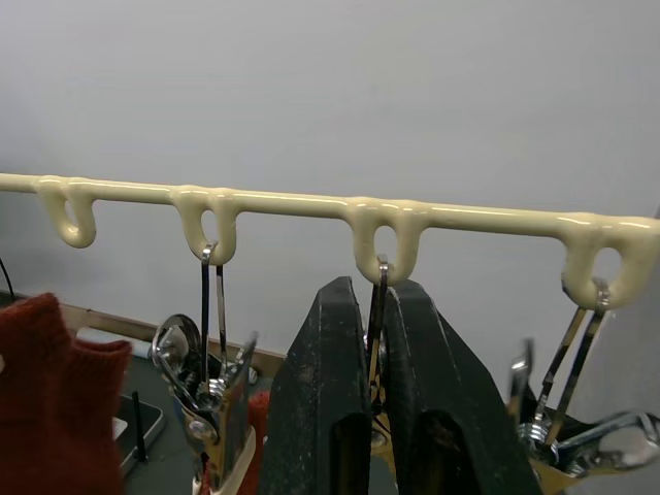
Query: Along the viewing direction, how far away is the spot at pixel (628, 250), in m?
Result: roughly 0.093 m
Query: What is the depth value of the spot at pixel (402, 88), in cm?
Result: roughly 73.0 cm
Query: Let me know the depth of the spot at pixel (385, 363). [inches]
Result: roughly 3.3 in
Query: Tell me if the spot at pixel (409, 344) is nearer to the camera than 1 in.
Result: no
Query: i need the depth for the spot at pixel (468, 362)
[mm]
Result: roughly 69 mm
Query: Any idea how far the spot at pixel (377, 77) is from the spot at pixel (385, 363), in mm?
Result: roughly 733 mm
